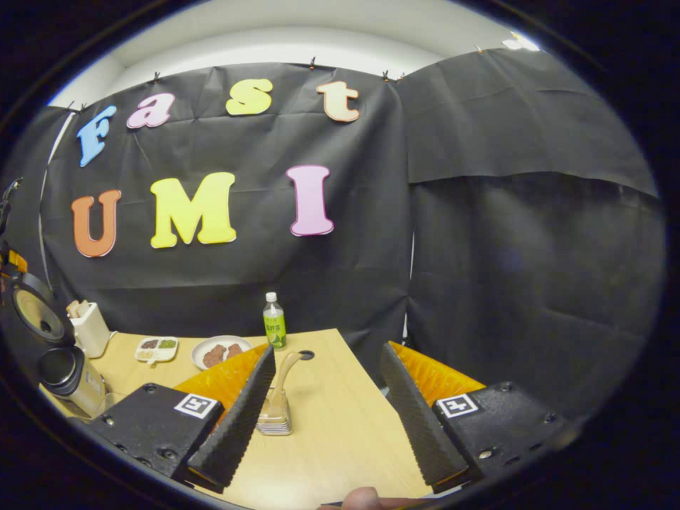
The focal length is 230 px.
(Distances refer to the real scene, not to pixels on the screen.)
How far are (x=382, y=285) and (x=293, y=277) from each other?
1.383 feet

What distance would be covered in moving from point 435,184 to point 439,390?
3.296 ft

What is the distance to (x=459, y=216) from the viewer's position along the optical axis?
81.8cm

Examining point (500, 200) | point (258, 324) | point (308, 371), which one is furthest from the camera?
point (258, 324)

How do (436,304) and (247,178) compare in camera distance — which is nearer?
(247,178)

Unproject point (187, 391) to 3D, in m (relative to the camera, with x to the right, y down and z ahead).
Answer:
(-0.069, 0.072, 0.068)

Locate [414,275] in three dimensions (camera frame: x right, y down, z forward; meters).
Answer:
(0.369, 0.115, 1.083)

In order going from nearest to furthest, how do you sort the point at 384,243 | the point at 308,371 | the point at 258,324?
the point at 308,371
the point at 258,324
the point at 384,243

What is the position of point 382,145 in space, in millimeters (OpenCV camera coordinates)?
(213, -596, 965)

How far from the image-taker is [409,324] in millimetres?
1109

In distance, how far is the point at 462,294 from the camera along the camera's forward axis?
82.0cm

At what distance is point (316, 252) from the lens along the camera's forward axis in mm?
931

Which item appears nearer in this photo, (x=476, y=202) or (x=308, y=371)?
(x=308, y=371)

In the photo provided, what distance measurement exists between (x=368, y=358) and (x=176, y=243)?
107.9 centimetres

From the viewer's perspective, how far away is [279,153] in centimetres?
83.1

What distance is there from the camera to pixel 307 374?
0.523 meters

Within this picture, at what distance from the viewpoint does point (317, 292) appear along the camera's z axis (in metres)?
0.949

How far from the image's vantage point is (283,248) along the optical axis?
876mm

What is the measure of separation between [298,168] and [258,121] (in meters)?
0.320

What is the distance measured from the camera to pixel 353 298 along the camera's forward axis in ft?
3.304

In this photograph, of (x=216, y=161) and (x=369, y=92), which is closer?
(x=216, y=161)

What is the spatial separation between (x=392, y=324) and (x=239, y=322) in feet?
2.410

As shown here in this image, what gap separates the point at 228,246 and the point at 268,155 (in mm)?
454
